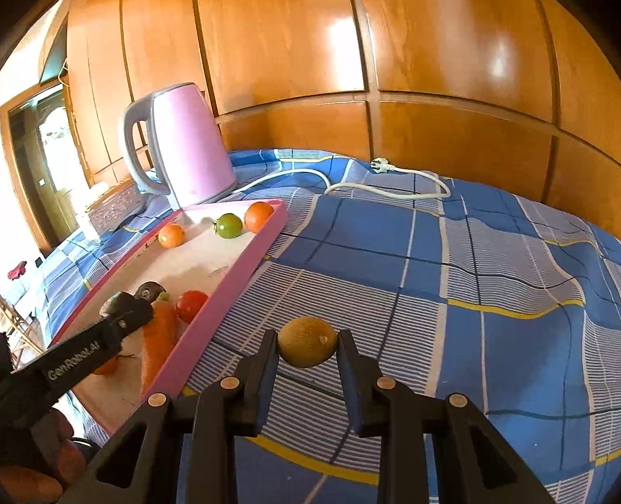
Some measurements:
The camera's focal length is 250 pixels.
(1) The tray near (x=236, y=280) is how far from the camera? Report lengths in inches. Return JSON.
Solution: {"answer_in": 8.1}
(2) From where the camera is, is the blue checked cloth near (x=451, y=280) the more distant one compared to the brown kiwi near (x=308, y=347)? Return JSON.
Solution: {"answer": true}
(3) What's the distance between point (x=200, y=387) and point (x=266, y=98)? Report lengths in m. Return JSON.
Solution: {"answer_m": 0.540}
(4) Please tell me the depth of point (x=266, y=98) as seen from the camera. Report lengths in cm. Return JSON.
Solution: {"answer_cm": 45.8}
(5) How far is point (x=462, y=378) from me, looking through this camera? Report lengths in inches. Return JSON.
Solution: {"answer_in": 4.9}
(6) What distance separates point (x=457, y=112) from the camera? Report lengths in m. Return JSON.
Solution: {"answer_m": 0.332}
